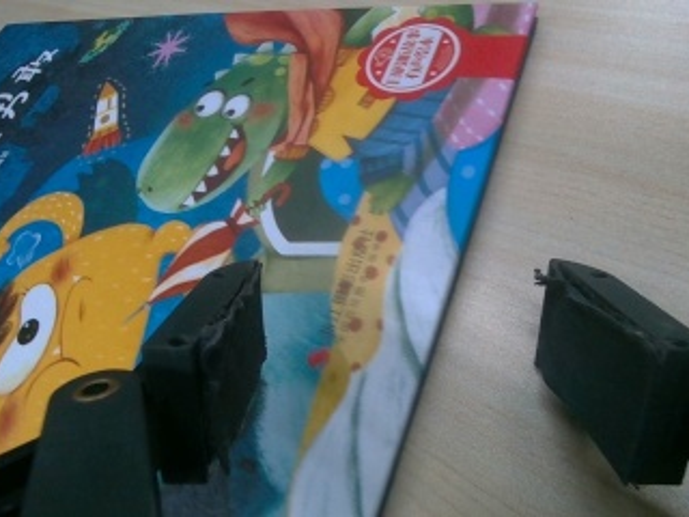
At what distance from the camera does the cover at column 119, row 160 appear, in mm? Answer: Estimated at 182 millimeters.
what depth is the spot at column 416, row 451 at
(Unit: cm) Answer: I'd say 10.8 centimeters.
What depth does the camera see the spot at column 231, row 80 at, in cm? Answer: 18.4 centimeters.
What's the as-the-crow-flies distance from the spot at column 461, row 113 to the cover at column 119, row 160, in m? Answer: Just about 0.129 meters.
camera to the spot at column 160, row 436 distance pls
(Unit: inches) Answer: Close to 2.8 inches.
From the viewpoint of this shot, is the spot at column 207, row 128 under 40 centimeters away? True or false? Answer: true
